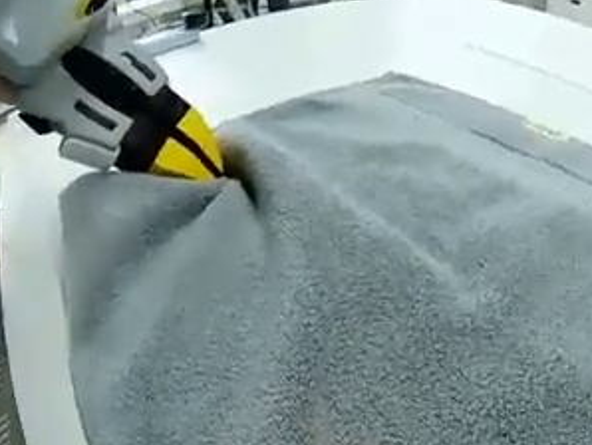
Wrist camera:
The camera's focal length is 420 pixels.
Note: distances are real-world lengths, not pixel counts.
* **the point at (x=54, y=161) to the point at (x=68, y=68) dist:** 19.3 centimeters.
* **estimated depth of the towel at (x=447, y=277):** 16.7 centimeters.
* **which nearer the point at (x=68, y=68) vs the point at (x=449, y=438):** The point at (x=449, y=438).
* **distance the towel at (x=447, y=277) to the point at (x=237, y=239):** 9.9 centimeters.
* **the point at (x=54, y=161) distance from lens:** 35.3 centimeters.
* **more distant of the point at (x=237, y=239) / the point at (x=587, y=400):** The point at (x=237, y=239).
